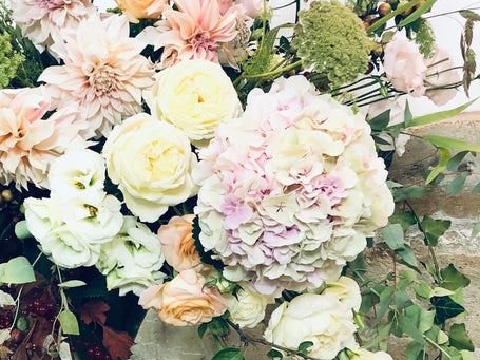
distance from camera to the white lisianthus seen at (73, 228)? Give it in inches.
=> 44.0 inches.
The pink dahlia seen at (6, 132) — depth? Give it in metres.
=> 1.145 metres.
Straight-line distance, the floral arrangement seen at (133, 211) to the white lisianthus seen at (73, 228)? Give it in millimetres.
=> 71 millimetres.
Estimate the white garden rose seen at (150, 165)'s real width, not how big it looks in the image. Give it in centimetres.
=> 9.7 centimetres.
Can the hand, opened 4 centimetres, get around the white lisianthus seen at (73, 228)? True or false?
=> False.
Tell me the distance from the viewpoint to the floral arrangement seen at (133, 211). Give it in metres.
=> 1.152 metres.
